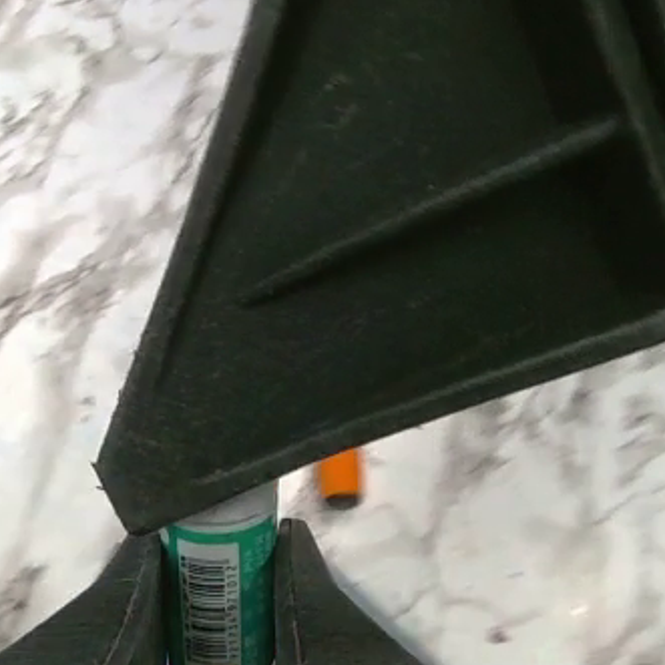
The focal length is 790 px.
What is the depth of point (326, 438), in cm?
10.6
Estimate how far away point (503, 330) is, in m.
0.10
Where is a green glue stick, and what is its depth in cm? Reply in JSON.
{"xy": [219, 549], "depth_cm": 11.4}
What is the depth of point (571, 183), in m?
0.09
